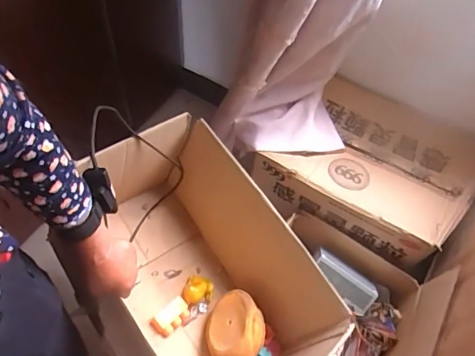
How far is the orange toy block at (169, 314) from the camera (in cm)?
88.3
